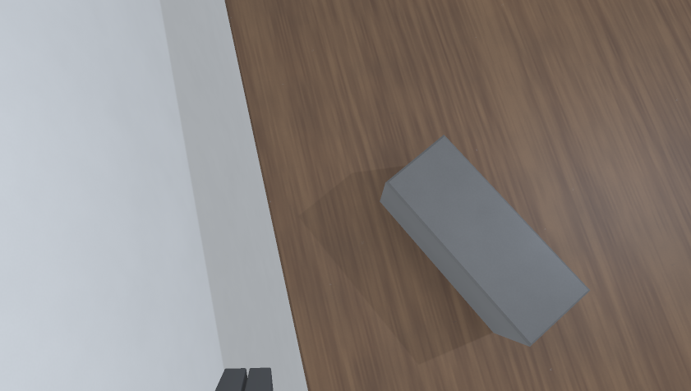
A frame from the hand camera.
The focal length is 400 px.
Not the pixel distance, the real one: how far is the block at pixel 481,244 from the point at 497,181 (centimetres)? About 9.0 cm apart.
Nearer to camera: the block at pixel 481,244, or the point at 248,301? The block at pixel 481,244 is nearer.
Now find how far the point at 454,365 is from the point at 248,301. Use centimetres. I'd say 28.9 cm.
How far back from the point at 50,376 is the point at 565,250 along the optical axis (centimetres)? 12.6 cm, approximately.
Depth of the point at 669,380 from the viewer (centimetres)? 27.4 cm or so.
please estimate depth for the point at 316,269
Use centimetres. Roughly 29.6 cm from the viewpoint.
